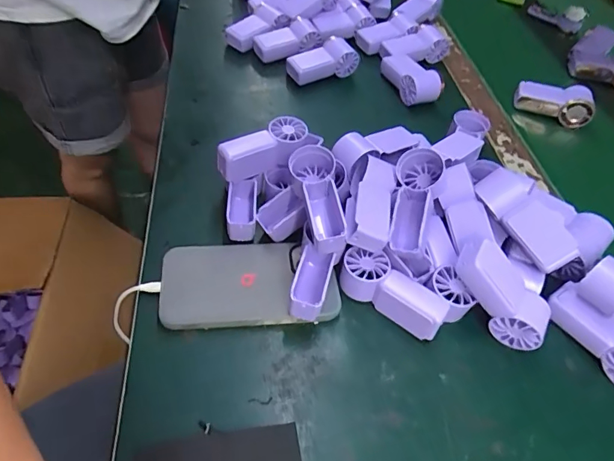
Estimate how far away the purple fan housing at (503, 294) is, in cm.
37.1
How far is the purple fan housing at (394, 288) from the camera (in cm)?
38.5
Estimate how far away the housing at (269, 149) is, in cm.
45.2
